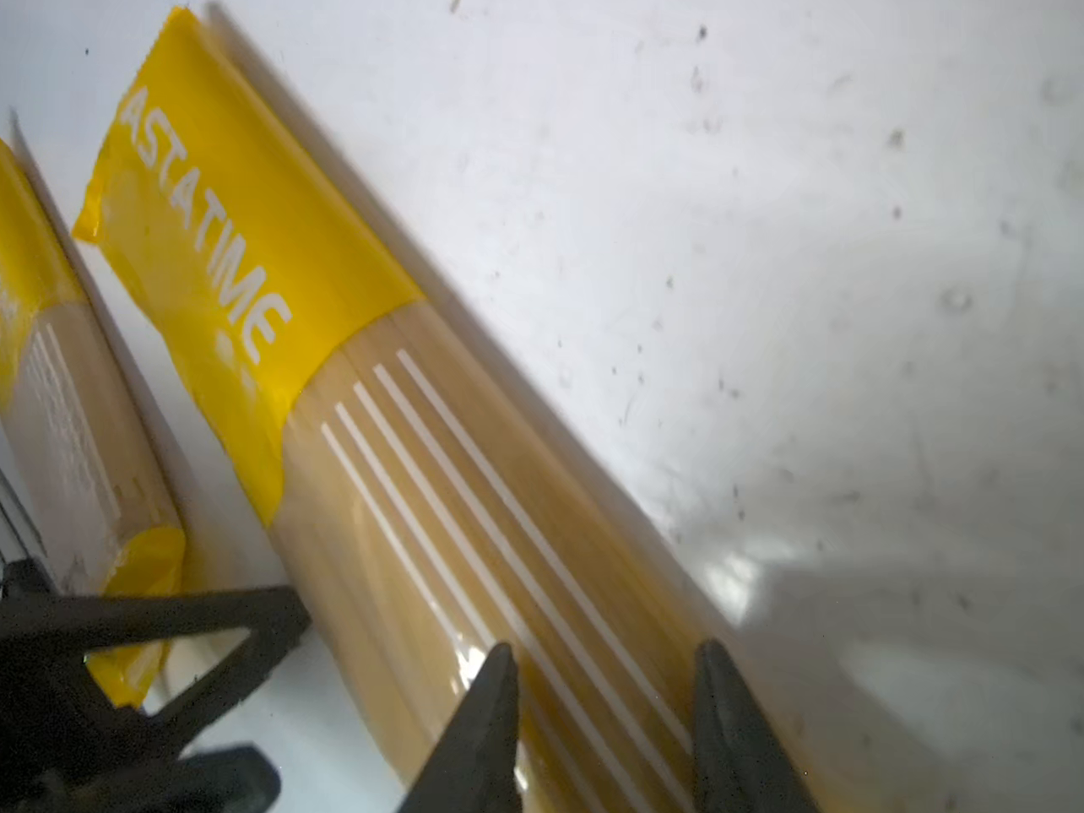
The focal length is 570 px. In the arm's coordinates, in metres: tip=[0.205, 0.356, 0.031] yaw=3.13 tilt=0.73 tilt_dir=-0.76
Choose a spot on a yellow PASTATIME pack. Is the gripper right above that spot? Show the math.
Yellow PASTATIME pack: pixel (258, 272)
Going straight down, the gripper lands at: (625, 650)
Offset right in the image ≈ -0.097 m
Offset up in the image ≈ 0.069 m
Image right, in the arm's axes = (cos(yaw), sin(yaw)) = (cos(3.13), sin(3.13)) = (-1.000, 0.012)
Image up, in the arm's axes = (-sin(yaw), cos(yaw)) = (-0.012, -1.000)
Move = offset right × image right + offset up × image up = -0.097 × (-1.000, 0.012) + 0.069 × (-0.012, -1.000) = (0.096, -0.070) m
Target = tip + move = (0.205, 0.356) + (0.096, -0.070) = (0.301, 0.286) m
Distance to move = √(0.096² + (-0.070)²) = 0.119 m
Lined up (within 0.02 m)? 0.119 ≥ 0.02, so no
